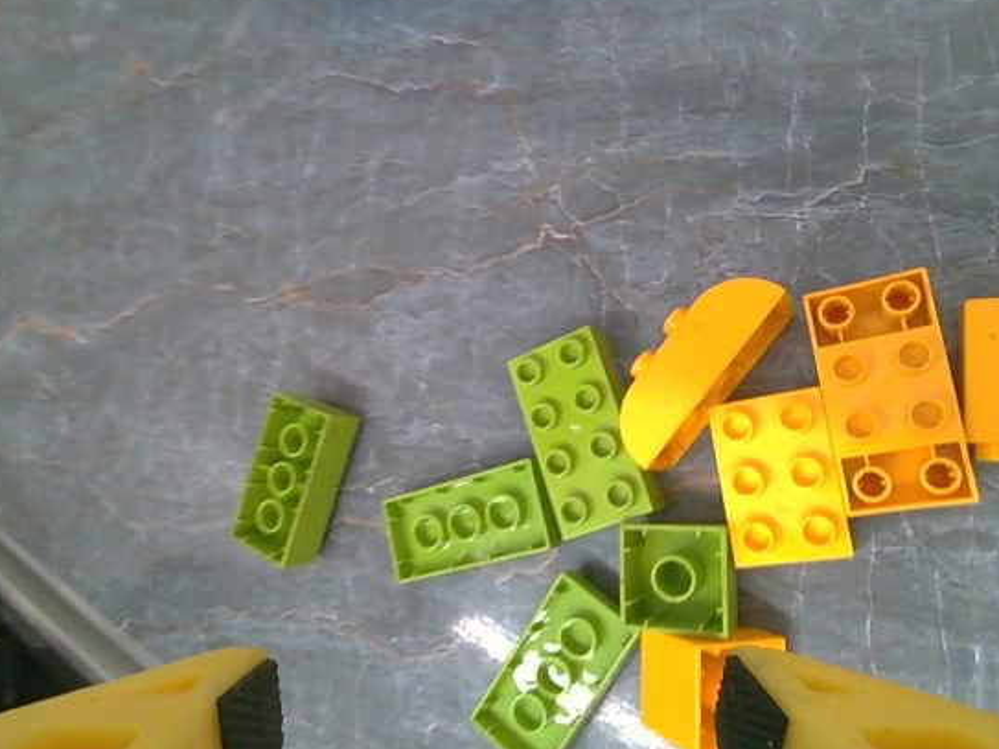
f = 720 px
If the photo were flipped horizontally, which side would the orange lego near 718,339 be on, right or left?
Answer: left
Moving sideways, through which edge could the orange lego near 718,339 leave the frame only after the longer trip: right or left?
Answer: left
Reading the image from its top edge downward, does the orange lego near 718,339 come before the green brick near 567,657?
Answer: yes
For a loop over y counting down from height-1 in top-left-origin pixel coordinates, which is reached first, the orange lego near 718,339 or the green brick near 567,657?
Answer: the green brick
